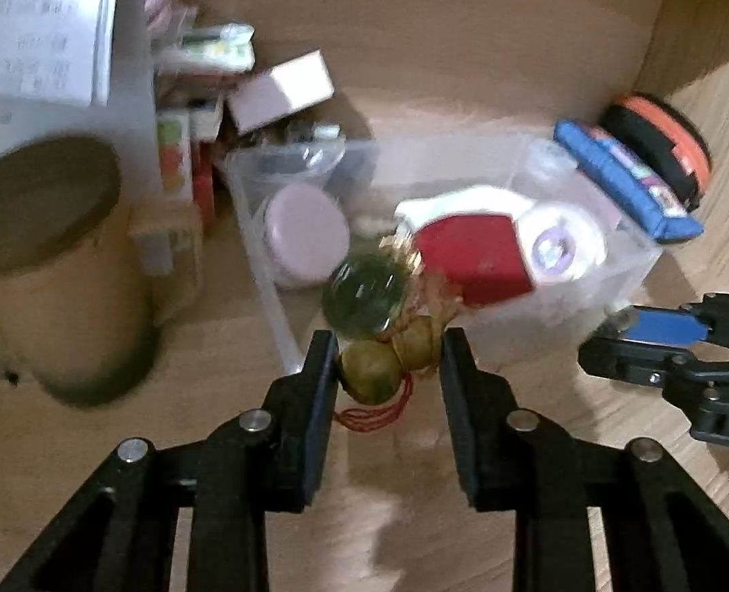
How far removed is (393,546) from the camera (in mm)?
172

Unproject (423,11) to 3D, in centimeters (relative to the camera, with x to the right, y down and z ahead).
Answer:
(4.9, -24.6, 29.8)

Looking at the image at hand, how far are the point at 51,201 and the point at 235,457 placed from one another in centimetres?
12.9

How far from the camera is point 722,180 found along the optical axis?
13.10 inches

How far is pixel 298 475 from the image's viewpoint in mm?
73

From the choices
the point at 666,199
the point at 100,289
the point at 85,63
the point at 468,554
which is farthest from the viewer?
the point at 666,199

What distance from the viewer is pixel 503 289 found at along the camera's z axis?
216mm

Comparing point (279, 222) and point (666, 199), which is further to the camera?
point (666, 199)

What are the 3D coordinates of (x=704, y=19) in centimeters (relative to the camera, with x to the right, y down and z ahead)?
(39.8, -30.7, 27.9)

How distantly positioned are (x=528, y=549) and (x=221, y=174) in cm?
28.2

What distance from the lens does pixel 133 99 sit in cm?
17.2

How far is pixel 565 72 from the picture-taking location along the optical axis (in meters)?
0.38

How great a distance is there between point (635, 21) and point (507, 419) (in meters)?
0.53

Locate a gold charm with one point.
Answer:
(391,358)

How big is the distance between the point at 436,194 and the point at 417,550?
271 millimetres

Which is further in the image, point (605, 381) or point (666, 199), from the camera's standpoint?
point (666, 199)

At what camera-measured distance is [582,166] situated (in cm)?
41.1

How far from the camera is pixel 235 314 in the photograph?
0.819 feet
